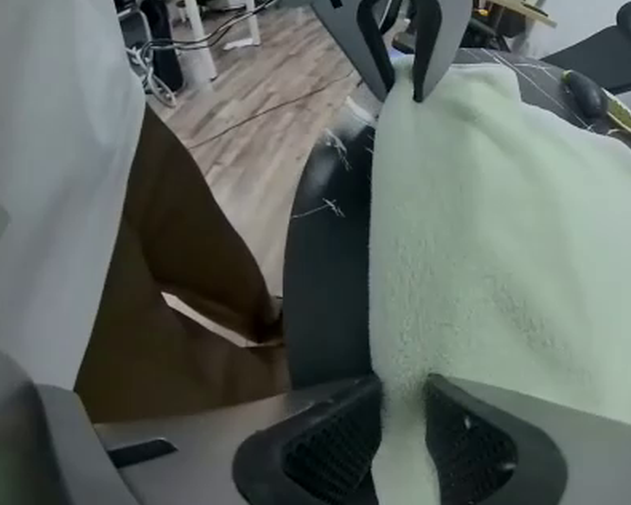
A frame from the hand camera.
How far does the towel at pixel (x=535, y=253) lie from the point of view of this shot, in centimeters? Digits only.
10.1
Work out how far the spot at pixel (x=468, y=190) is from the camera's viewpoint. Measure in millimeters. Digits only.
123
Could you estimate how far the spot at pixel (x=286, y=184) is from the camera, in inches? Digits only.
45.3
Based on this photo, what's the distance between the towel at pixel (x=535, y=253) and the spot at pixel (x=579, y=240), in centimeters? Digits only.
4.2
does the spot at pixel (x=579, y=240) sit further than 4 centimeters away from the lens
yes
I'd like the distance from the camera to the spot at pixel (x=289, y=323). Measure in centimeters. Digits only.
12.6
